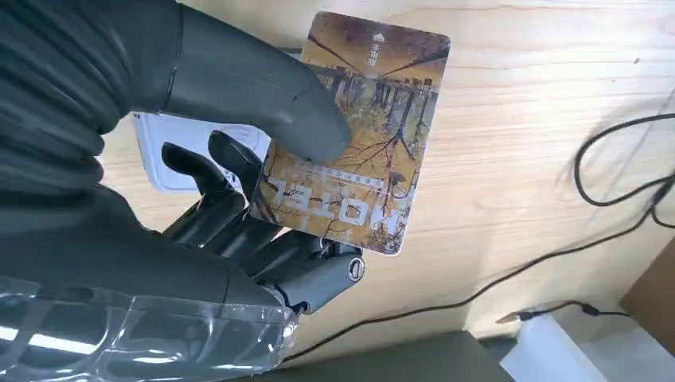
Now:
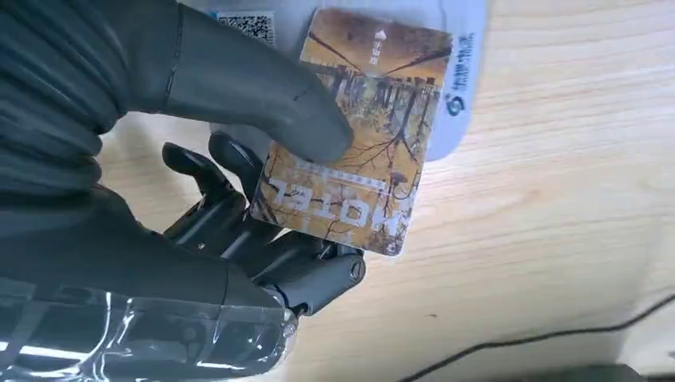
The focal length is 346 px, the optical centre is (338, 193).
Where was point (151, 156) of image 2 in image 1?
hidden
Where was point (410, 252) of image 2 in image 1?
hidden
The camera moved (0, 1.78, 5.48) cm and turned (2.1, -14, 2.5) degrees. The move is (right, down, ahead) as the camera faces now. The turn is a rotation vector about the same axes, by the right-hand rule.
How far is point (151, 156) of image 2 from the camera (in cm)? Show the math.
In image 1: hidden, so can't triangulate
Estimated depth: about 18.5 cm
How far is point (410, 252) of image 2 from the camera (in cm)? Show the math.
In image 1: hidden, so can't triangulate
Estimated depth: about 23.8 cm
